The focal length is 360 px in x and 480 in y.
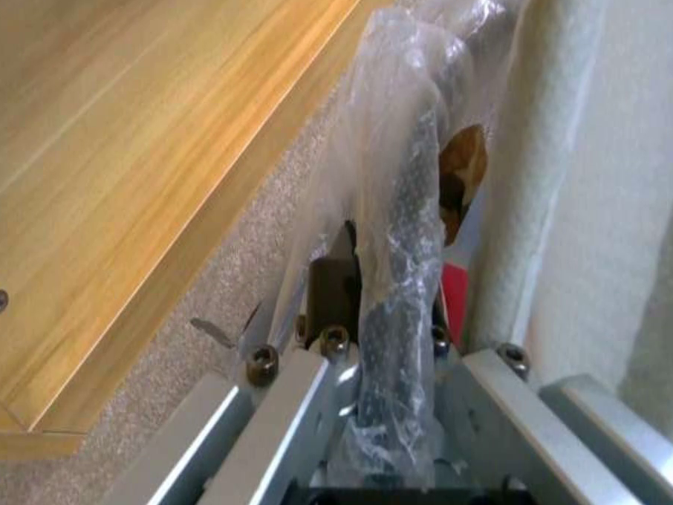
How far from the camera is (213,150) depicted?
325 mm

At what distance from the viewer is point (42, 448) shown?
26.7 cm

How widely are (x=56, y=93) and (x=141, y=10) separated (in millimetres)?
100

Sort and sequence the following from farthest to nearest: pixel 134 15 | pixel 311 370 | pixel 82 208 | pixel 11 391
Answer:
pixel 134 15, pixel 82 208, pixel 11 391, pixel 311 370

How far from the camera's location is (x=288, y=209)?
1.386 ft

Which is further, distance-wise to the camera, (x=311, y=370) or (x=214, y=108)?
(x=214, y=108)

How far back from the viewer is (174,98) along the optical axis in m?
0.331

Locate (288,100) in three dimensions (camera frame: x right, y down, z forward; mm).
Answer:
(-50, -117, 371)

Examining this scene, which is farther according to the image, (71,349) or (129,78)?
(129,78)

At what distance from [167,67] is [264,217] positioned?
0.148 metres

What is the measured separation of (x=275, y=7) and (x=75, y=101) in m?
0.206

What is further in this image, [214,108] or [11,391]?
[214,108]

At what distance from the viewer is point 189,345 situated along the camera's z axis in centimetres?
36.4

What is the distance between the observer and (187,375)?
356 millimetres

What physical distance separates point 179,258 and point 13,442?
0.147 metres

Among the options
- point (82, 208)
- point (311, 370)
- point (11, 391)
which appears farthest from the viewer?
point (82, 208)

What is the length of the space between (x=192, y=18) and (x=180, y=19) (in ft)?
0.035

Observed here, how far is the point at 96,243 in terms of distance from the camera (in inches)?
11.09

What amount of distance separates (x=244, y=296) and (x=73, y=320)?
0.518ft

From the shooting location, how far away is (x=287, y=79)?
1.196 feet

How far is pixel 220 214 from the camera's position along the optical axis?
35.7 centimetres

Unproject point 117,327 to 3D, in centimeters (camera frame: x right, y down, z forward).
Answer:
(-17.3, 4.5, 28.0)

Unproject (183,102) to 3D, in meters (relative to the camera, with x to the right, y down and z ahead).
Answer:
(-0.143, -0.104, 0.332)
